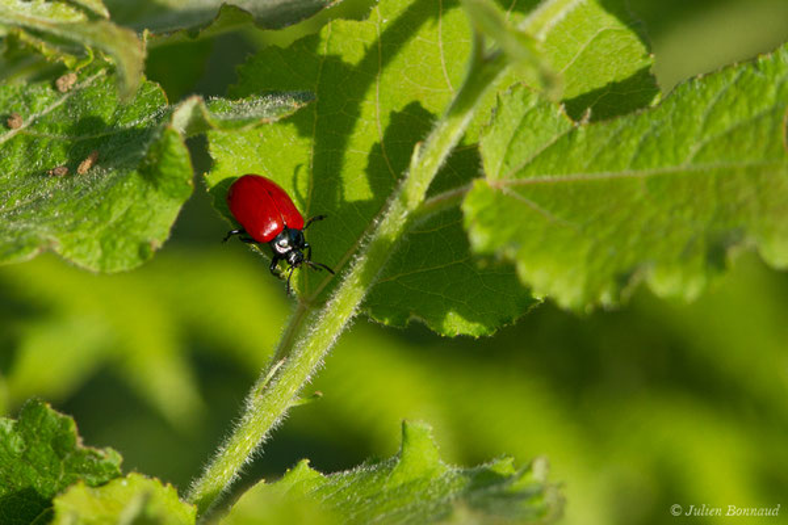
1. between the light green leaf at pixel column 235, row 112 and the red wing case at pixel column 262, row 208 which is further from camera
The red wing case.
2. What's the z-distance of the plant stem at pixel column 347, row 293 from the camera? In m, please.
Around 0.117 meters.
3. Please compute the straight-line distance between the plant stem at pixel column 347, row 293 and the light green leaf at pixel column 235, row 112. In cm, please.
Around 1.8 centimeters.
